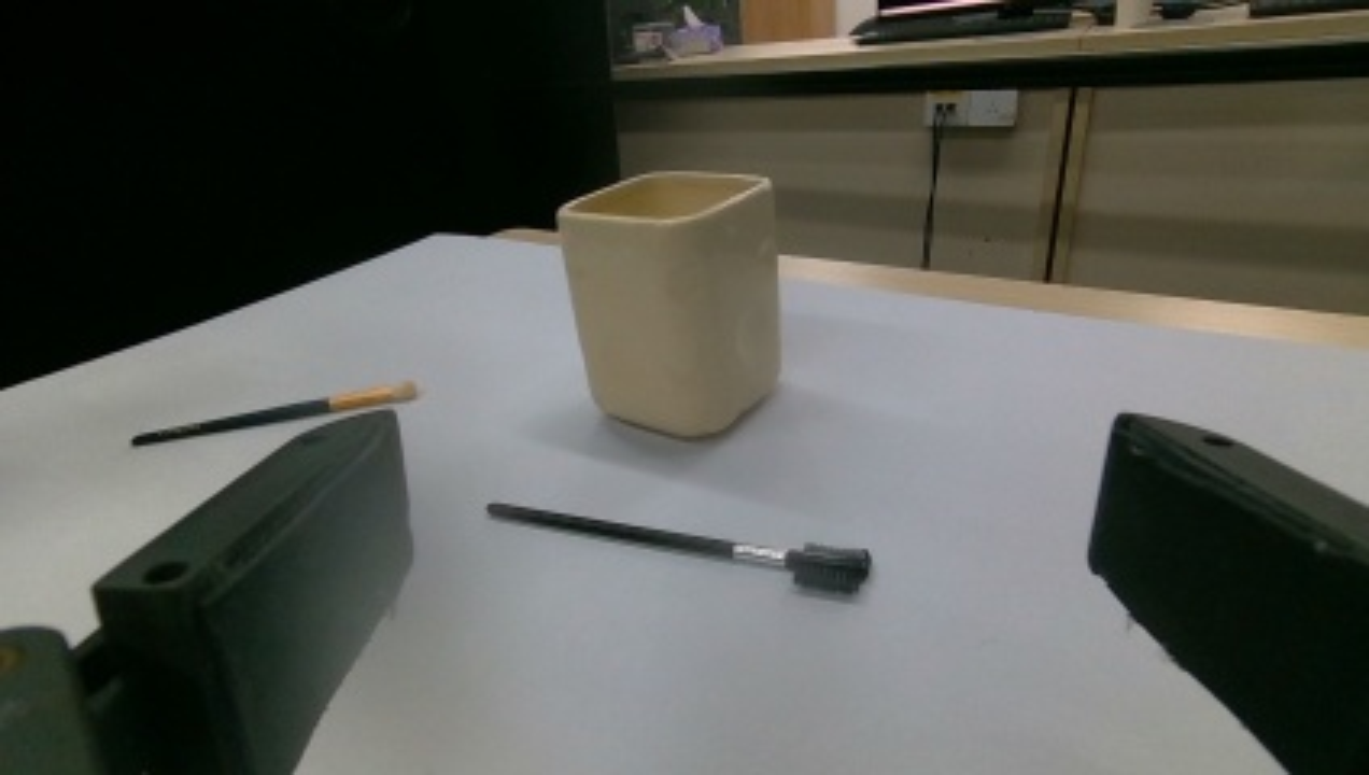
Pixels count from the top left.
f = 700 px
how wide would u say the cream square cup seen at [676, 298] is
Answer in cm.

9.5 cm wide.

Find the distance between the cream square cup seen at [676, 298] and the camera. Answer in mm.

I'd say 298 mm.

